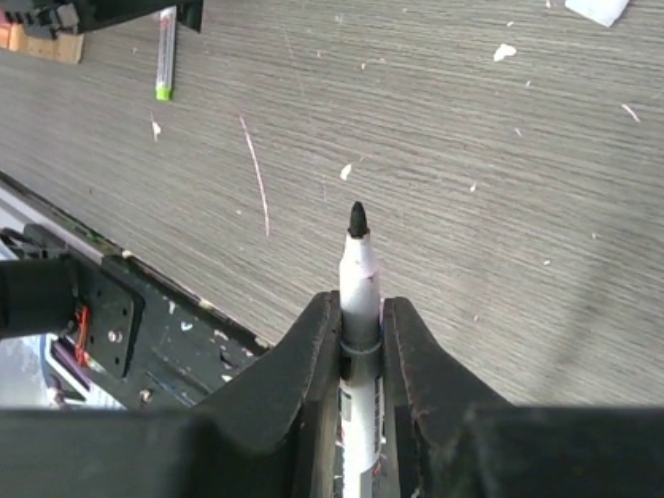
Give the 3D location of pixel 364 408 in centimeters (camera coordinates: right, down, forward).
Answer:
(0.8, 3.7, 14.5)

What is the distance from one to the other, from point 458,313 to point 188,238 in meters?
0.22

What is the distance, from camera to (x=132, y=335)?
0.48 meters

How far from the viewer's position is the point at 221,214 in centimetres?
41.5

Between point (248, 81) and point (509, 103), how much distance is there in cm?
18.2

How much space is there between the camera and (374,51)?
325 mm

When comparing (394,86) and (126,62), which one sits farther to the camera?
(126,62)

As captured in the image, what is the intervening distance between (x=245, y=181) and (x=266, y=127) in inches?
1.48

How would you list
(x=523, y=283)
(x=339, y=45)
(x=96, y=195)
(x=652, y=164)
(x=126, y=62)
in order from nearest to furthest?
(x=652, y=164)
(x=523, y=283)
(x=339, y=45)
(x=126, y=62)
(x=96, y=195)

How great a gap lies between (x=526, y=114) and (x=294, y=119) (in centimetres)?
14.6

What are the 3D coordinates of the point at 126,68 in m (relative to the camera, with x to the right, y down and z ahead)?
(-0.159, -0.140, 0.489)

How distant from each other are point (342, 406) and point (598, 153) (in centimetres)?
16.5

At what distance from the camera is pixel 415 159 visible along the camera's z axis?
1.016ft

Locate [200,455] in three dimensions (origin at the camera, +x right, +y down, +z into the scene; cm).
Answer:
(-0.8, 1.2, 3.7)

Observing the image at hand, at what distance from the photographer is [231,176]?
0.41 metres

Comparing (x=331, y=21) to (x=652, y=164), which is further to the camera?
(x=331, y=21)

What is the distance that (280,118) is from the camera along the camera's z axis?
0.37 m

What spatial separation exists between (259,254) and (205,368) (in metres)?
0.10

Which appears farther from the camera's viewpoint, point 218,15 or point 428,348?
point 218,15

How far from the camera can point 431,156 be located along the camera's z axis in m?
0.30

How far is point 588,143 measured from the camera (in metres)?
0.25

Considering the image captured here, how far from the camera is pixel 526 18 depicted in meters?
0.27

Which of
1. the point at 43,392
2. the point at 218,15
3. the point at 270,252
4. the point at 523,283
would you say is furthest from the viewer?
the point at 43,392
